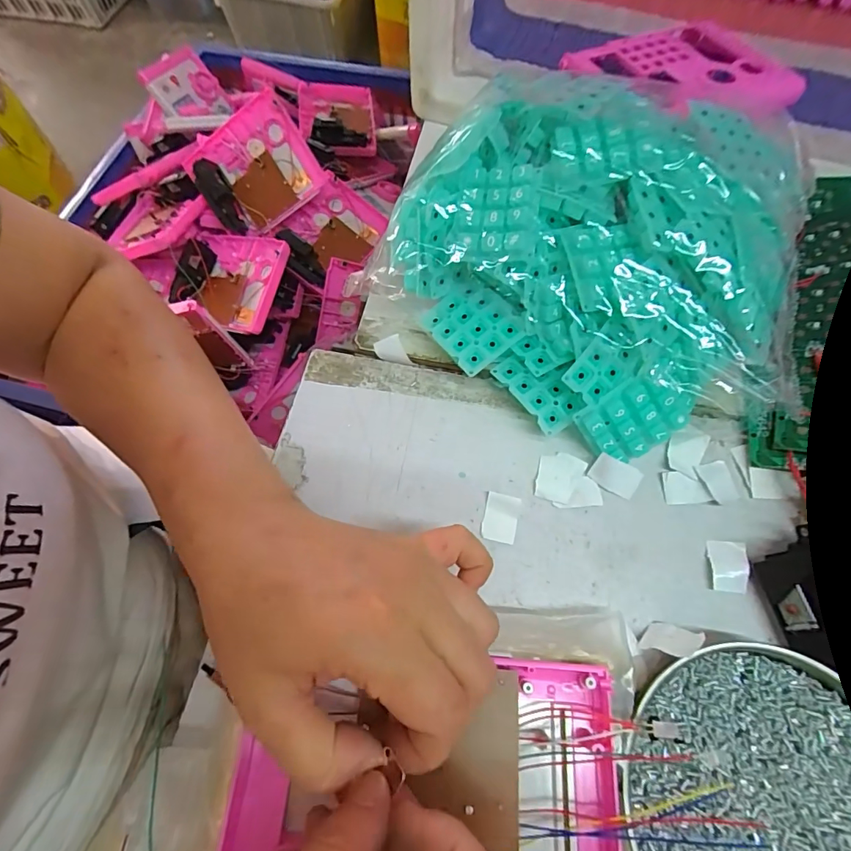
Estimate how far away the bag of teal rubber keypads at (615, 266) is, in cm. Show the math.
Edge pixels: (362, 275), (795, 275)
Physical size ≈ 27.2 cm
Size in the image = 795 - 362 = 433 px
Focal length ≈ 460 px
Depth = focal length · physical size / size in the image = 460 · 27.2 / 433 = 28.9 cm
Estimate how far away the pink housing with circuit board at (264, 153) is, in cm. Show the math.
Edge pixels: (222, 125), (295, 211)
Physical size ≈ 15.4 cm
Size in the image = √((295 - 222)² + (211 - 125)²) = 113 px
Depth = focal length · physical size / size in the image = 460 · 15.4 / 113 = 62.7 cm
